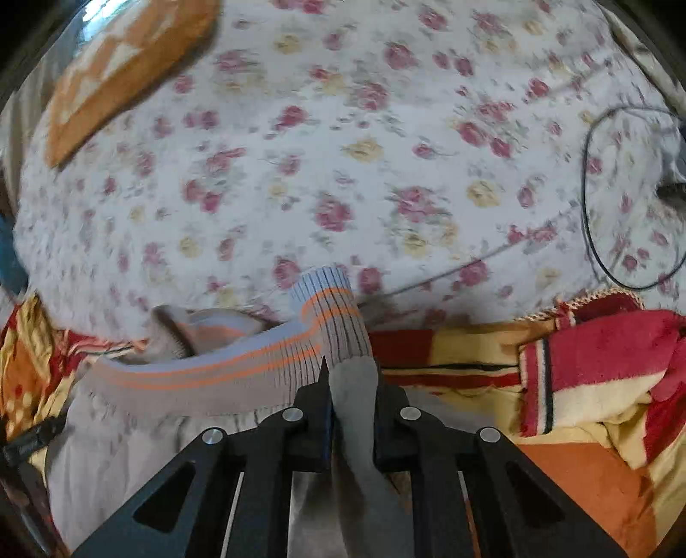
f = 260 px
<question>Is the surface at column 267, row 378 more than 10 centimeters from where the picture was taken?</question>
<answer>Yes.</answer>
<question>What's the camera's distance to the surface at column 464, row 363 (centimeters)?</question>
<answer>19.4 centimeters.</answer>
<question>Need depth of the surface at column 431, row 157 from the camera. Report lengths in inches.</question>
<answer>7.0 inches.</answer>
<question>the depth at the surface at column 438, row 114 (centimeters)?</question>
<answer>17.3 centimeters.</answer>
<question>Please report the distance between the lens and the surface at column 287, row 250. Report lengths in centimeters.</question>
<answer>20.2 centimeters.</answer>
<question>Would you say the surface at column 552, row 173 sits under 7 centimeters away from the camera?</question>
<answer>No.</answer>
